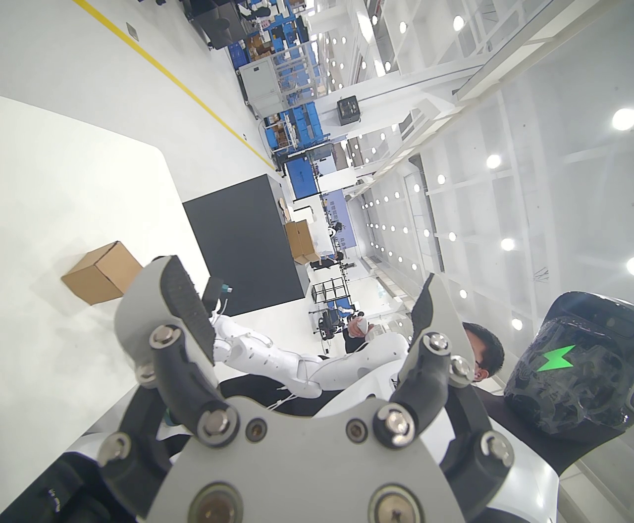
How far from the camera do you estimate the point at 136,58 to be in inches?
70.68

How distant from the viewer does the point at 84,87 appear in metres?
1.255

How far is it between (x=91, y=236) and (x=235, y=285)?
3.180ft

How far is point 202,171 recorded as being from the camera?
8.334 feet

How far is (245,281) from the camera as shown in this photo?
1417mm

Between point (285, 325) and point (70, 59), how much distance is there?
358.3 centimetres

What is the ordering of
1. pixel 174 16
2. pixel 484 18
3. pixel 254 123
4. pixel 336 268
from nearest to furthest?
pixel 174 16 < pixel 484 18 < pixel 254 123 < pixel 336 268

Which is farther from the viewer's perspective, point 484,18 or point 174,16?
point 484,18

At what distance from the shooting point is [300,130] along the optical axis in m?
5.608

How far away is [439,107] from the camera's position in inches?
179.65

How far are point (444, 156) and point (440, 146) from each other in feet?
0.911

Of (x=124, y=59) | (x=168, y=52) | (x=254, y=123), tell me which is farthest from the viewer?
(x=254, y=123)

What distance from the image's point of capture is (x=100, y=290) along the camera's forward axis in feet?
1.370

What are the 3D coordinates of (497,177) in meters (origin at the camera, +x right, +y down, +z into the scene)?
(3.687, -1.711, 4.461)

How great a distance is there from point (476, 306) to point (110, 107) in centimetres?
747.0

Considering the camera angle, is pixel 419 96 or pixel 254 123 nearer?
pixel 419 96

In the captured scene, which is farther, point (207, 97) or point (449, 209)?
point (449, 209)

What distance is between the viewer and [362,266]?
728.9cm

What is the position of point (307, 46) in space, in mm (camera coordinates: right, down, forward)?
(-40, -4712, 4885)

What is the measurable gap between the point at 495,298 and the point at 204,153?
20.542 feet

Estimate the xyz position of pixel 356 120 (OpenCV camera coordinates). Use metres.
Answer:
(1.019, -3.104, 5.015)

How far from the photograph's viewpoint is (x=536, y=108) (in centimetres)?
349.7

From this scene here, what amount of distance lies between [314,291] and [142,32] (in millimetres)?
5666
